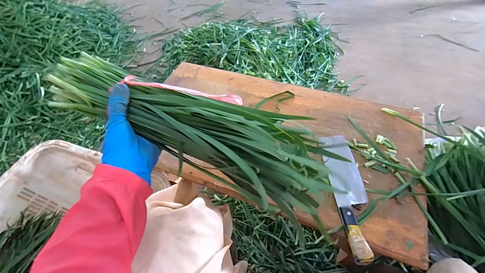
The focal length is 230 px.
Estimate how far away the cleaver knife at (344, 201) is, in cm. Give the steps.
Edge pixels: (333, 136), (369, 263)
Actual size across the view ≈ 27.9 cm
Apparent size = √((369 - 333)² + (263 - 136)²) = 132 px
Distance = focal length × actual size / apparent size = 230 × 27.9 / 132 = 48.6 cm
